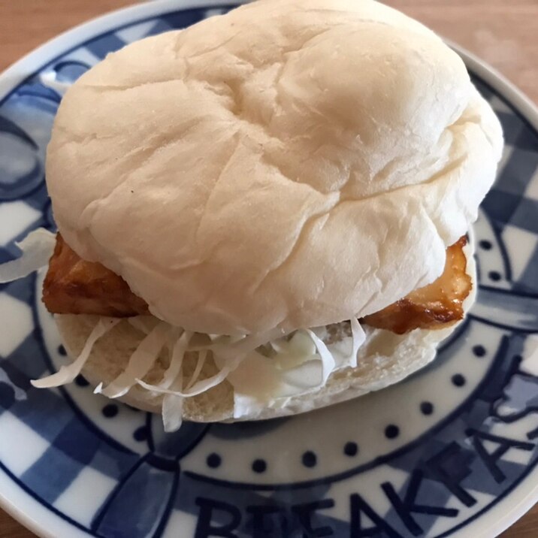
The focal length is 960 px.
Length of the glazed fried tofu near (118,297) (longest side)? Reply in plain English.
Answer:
Roughly 0.094 metres at its longest.
